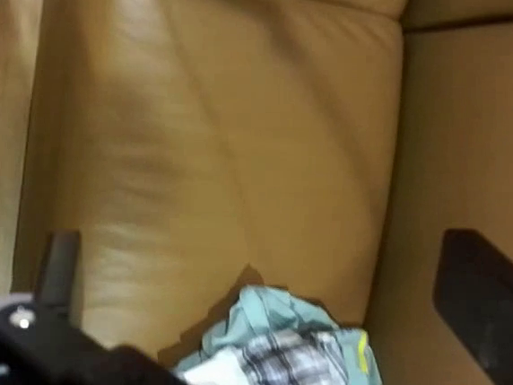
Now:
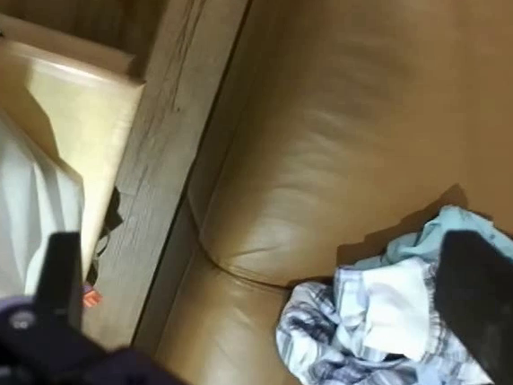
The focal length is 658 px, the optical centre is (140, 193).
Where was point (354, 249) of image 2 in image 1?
[173, 351]
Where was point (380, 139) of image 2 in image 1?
[170, 240]
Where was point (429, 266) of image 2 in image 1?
[242, 352]
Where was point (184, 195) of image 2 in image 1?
hidden
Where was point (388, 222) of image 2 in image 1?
[198, 316]
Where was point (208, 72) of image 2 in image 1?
[5, 195]
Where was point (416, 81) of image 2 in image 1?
[188, 179]
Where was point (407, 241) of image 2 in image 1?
[218, 331]
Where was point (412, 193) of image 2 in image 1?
[212, 283]
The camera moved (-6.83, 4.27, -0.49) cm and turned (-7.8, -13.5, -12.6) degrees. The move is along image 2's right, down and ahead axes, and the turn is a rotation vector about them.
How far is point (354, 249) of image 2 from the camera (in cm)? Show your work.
Match in image 1: (173, 351)
Lens distortion: small
Corrected for the turn = (173, 351) rotated by (7.8, 13.5, 12.6) degrees = (303, 283)
Shift in x = 303 − 354 = -51 px
Pixels from centre = 303 − 140 = 163 px
Depth = (focal length × move right − pixels from centre × move ahead) / shift = (658 × (-6.83) − 163 × (-0.49)) / (-51) = (-4494.14 − (-79.87)) / (-51) = -4414.27 / (-51) = 86.6 cm
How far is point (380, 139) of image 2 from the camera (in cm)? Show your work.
Match in image 1: (170, 240)
Lens distortion: small
Corrected for the turn = (170, 240) rotated by (7.8, 13.5, 12.6) degrees = (327, 174)
Shift in x = 327 − 380 = -53 px
Pixels from centre = 327 − 140 = 187 px
Depth = (focal length × move right − pixels from centre × move ahead) / shift = (658 × (-6.83) − 187 × (-0.49)) / (-53) = (-4494.14 − (-91.63)) / (-53) = -4402.51 / (-53) = 83.1 cm
